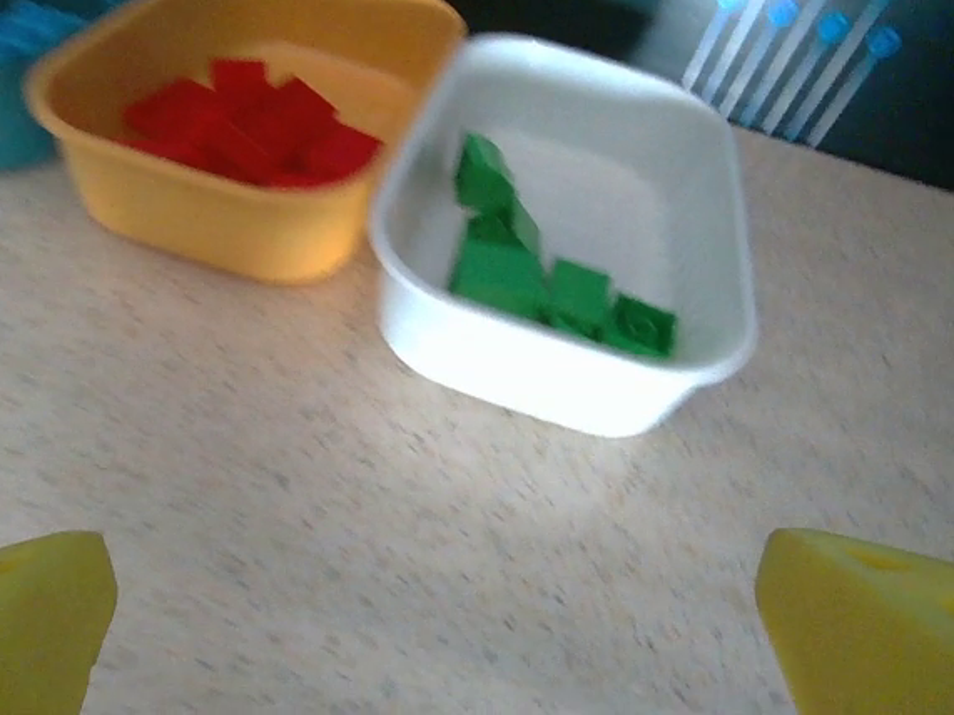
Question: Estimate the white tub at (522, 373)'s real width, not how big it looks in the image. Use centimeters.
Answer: ~16.3 cm

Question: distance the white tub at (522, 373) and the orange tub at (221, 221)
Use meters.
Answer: ~0.142 m

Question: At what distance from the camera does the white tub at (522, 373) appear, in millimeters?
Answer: ~259 mm

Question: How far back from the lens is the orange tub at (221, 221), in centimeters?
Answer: ~27.9 cm

